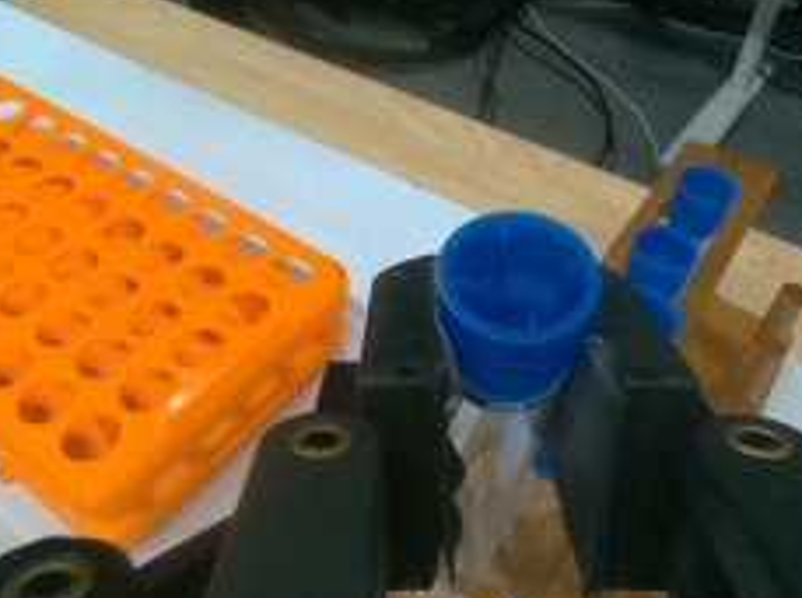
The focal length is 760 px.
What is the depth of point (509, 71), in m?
1.705
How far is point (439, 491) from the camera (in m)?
0.068
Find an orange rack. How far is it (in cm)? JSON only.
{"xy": [106, 316], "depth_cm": 26.8}
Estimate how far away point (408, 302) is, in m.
0.080
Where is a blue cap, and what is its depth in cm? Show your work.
Pixel: (516, 267)
Endpoints: (520, 211), (520, 400)
Size in the image = 400 - 211 = 189 px
True size ≈ 1.9 cm
Distance = focal length · true size / size in the image = 760 · 1.9 / 189 = 7.6 cm
